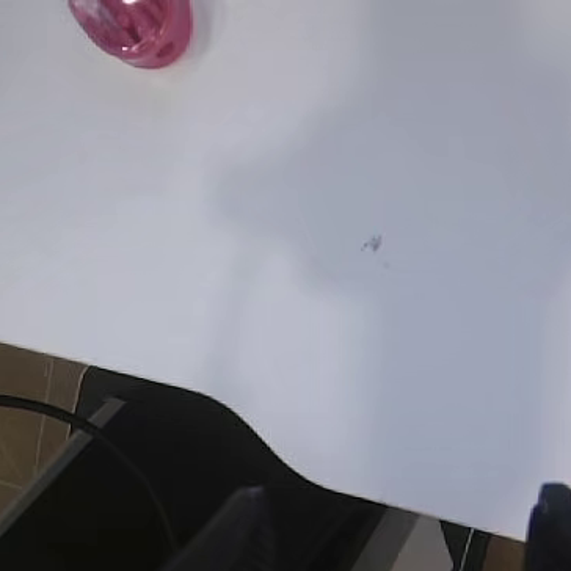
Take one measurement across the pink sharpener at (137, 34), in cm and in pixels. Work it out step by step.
True size ≈ 3.7 cm
Edges: (87, 34), (192, 34)
Apparent size = 192 - 87 = 105 px
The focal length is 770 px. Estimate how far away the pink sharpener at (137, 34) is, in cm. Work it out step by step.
Depth = focal length × true size / apparent size = 770 × 3.7 / 105 = 27.1 cm
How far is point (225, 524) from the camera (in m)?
0.102
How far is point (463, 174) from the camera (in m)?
0.283
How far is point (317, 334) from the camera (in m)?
0.298
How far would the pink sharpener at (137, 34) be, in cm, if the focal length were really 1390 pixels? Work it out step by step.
Depth = focal length × true size / apparent size = 1390 × 3.7 / 105 = 49.0 cm
